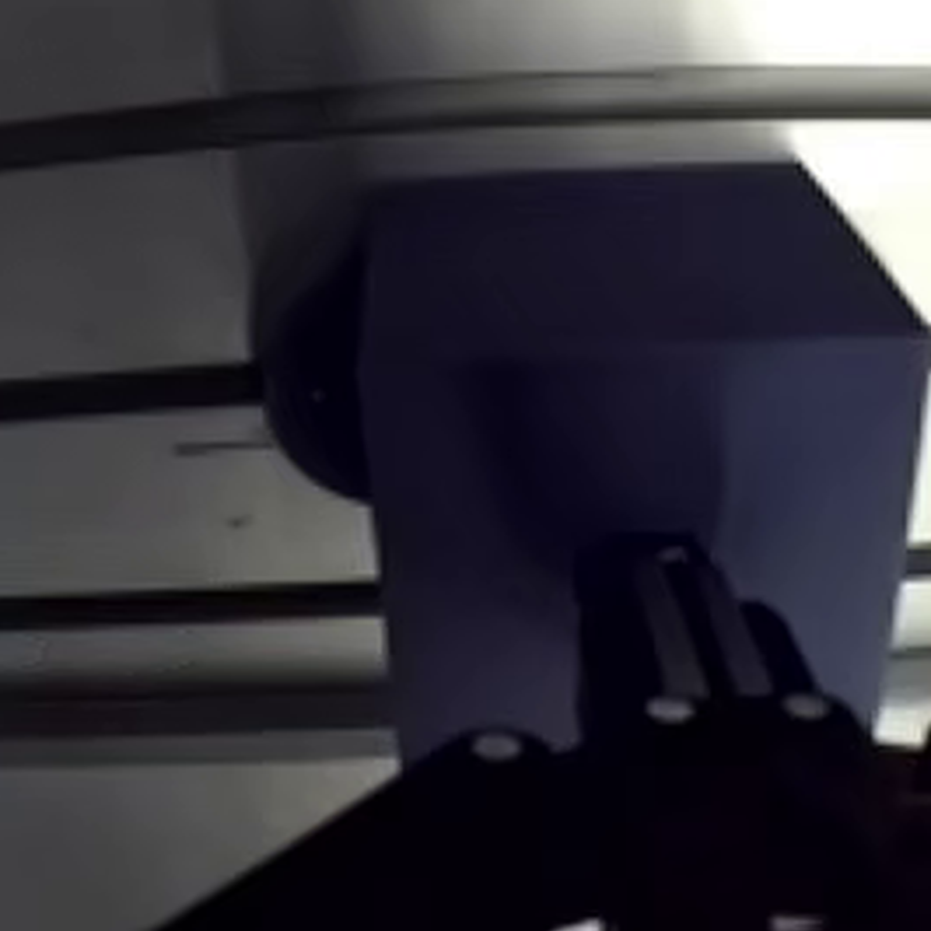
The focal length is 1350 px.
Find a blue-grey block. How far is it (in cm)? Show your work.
Position in the image: (645, 337)
Edge pixels: (371, 472), (919, 426)
Span in pixels = sqrt((919 - 371)^2 + (472 - 426)^2) = 550 px
Physical span: about 7.2 cm
Depth = focal length * physical span / span in pixels = 1350 * 7.2 / 550 = 17.7 cm
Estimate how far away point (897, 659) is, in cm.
28.3
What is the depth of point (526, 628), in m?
0.184
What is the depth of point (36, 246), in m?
0.231
